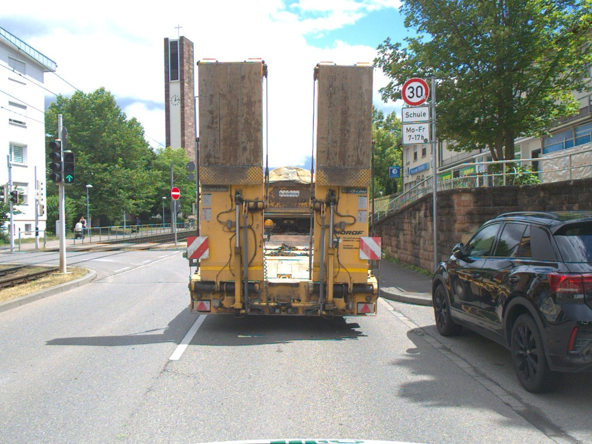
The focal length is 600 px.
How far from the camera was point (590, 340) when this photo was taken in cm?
482

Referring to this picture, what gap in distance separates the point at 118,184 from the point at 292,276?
52.3 m

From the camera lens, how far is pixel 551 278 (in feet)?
16.6

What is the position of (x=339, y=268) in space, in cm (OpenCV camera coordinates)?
(58, 58, 785)

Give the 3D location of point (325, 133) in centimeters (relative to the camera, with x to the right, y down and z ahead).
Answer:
(37, -108, 764)

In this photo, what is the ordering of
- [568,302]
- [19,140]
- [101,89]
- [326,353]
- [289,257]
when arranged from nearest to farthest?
[568,302] → [326,353] → [289,257] → [19,140] → [101,89]

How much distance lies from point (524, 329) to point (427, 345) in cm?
176

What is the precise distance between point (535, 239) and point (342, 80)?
3.33m

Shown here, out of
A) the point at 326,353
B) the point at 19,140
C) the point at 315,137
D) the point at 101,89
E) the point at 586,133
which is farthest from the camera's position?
the point at 101,89

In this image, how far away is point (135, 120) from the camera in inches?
2277

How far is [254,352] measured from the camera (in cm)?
748

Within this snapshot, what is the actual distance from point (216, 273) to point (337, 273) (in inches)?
61.6

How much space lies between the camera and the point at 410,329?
27.2 feet

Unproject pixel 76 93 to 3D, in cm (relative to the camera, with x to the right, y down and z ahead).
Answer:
(-2005, -1115, 5418)

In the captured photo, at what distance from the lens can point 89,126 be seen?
2202 inches

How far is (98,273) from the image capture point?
16.5m

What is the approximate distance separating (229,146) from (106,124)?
49962mm

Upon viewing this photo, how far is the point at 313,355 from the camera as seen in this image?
22.3 ft

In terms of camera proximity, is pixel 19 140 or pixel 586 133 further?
pixel 19 140

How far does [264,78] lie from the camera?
7555 mm

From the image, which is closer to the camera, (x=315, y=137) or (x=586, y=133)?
(x=315, y=137)

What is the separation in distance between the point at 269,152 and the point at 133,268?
1167cm

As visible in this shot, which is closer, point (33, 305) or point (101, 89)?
point (33, 305)
